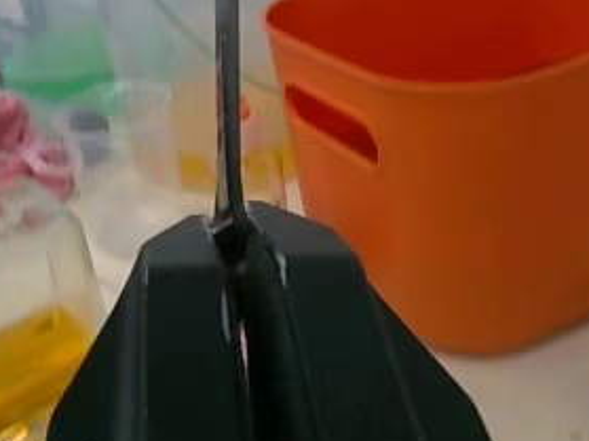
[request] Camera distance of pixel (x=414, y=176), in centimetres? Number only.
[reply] 36.6
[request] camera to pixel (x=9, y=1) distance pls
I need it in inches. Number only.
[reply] 25.2
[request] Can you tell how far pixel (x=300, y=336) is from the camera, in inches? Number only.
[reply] 2.7
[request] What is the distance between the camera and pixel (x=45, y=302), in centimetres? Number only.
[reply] 35.2
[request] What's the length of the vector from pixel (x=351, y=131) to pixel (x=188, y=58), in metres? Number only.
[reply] 0.198
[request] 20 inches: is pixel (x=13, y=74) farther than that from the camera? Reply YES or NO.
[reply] YES.
